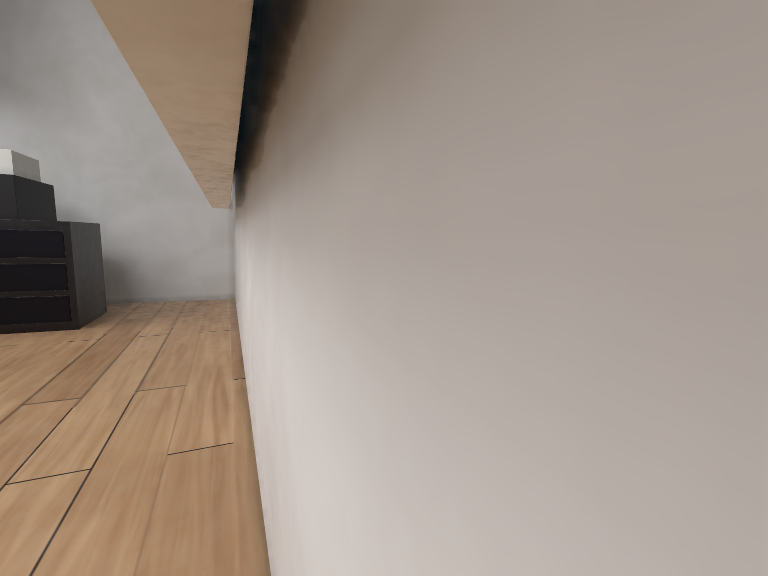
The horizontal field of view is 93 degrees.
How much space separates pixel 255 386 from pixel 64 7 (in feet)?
10.24

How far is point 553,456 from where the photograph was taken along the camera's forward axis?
0.198ft

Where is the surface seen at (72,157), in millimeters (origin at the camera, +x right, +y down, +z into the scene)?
(-2127, -891, 2477)

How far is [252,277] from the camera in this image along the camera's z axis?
0.79 meters

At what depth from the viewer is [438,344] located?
93 millimetres

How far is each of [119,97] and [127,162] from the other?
0.43 metres

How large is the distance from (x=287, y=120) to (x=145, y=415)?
44.42 inches

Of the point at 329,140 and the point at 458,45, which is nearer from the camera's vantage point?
the point at 458,45

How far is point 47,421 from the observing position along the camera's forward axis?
40.58 inches

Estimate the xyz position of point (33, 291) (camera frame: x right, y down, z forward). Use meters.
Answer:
(-1.810, 0.018, 1.874)

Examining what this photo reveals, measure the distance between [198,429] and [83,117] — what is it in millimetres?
2625

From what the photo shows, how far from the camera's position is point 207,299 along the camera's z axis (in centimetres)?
293.2

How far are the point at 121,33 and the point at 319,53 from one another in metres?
0.17

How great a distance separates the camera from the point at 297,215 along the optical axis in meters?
0.27

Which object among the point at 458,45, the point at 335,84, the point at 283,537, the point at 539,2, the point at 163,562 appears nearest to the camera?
the point at 539,2

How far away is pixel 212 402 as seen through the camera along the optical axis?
117.3 cm

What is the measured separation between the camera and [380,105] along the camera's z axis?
0.12 metres

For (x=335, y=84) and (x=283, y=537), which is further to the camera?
(x=283, y=537)

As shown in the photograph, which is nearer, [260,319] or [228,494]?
[260,319]

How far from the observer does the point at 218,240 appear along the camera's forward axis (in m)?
2.90

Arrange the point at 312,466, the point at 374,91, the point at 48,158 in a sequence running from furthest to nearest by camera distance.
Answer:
the point at 48,158 > the point at 312,466 > the point at 374,91

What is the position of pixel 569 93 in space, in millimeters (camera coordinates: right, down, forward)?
(28, -30, 55)

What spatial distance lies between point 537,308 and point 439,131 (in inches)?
2.02
